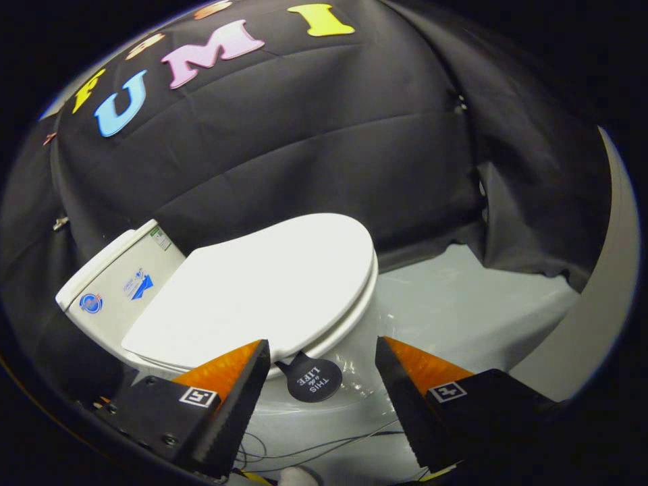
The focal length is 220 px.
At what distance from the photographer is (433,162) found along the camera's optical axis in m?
0.676

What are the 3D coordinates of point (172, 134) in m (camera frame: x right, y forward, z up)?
(-0.514, 0.534, 0.434)

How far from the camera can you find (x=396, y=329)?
613mm

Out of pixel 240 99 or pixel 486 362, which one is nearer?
pixel 486 362

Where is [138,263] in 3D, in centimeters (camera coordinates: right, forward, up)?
(-42.6, 37.5, -4.8)

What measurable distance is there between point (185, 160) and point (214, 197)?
0.634 feet

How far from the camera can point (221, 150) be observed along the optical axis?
599 mm

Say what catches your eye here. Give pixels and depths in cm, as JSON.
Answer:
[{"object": "square black-and-white fiducial marker", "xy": [200, 396], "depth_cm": 5.9}]

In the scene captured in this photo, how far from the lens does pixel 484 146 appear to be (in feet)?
1.911

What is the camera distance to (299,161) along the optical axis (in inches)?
25.56

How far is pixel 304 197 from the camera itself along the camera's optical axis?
2.330ft

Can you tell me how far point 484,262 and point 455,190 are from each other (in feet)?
1.145

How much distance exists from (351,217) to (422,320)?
463mm

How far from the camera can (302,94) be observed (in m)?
0.532

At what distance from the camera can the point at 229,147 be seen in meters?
0.597

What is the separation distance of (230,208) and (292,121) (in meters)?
0.385

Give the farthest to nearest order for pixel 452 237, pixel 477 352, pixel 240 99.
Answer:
pixel 452 237
pixel 240 99
pixel 477 352

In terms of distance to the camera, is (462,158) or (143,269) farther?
(462,158)
